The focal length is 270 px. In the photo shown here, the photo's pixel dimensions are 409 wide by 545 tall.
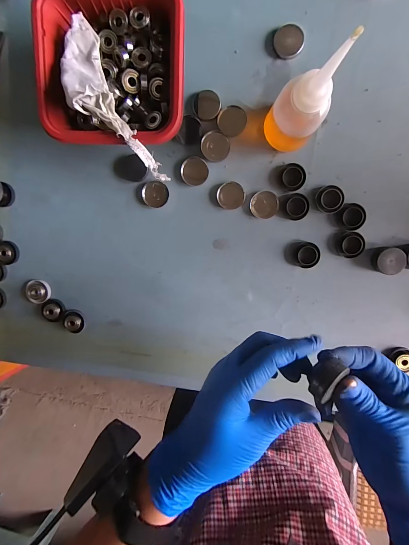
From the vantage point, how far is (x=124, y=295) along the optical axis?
377 mm

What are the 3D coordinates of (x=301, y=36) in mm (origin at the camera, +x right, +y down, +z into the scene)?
(109, -266, 283)

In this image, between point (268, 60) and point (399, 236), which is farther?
point (399, 236)

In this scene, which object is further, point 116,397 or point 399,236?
point 116,397

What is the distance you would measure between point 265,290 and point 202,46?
0.304 meters

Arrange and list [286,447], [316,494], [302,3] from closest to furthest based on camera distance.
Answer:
[302,3] → [316,494] → [286,447]

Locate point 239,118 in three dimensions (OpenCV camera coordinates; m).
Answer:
(0.042, -0.183, 0.304)

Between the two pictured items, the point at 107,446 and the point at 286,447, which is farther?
the point at 286,447

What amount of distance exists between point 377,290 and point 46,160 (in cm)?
46.1

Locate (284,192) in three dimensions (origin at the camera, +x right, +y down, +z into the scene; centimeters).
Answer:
(9.8, -9.8, 32.0)

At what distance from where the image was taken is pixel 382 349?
35.2 cm

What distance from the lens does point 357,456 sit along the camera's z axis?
24.2 centimetres

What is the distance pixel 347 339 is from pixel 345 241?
12.9 centimetres

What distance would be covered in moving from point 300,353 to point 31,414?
1.604m

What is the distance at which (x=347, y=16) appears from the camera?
278mm

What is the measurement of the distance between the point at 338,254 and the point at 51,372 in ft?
4.314

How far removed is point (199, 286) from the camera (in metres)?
0.363

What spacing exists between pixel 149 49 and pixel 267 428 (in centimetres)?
37.4

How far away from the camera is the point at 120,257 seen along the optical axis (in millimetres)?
367

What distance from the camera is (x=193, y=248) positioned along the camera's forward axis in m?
0.352

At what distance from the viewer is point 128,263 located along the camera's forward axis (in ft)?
1.205

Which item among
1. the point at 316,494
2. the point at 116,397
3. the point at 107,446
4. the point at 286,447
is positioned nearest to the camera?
the point at 107,446

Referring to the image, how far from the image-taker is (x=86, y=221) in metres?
0.358
